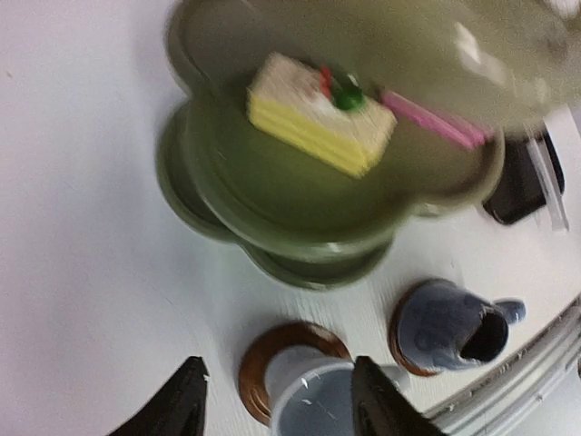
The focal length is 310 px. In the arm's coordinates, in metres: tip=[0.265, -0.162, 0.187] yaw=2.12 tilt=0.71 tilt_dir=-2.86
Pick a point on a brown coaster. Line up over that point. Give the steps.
Brown coaster: pixel (277, 349)
Going straight down, the gripper lands at: (237, 317)
Gap right in the image ~ 0.035 m
Gap up in the image ~ -0.029 m
Image right, in the arm's axes = (cos(yaw), sin(yaw)) = (cos(2.12), sin(2.12)) = (-0.522, 0.853)
Image up, in the arm's axes = (-sin(yaw), cos(yaw)) = (-0.853, -0.522)
Move = gap right * image right + gap up * image up = 0.035 * (-0.522, 0.853) + (-0.029) * (-0.853, -0.522) = (0.006, 0.045) m
Goal = tip + move = (0.265, -0.162) + (0.006, 0.045) = (0.271, -0.117) m
Length of the move = sqrt(0.006**2 + 0.045**2) = 0.045 m
Lined up before moving (within 0.02 m)? 0.045 >= 0.02, so no
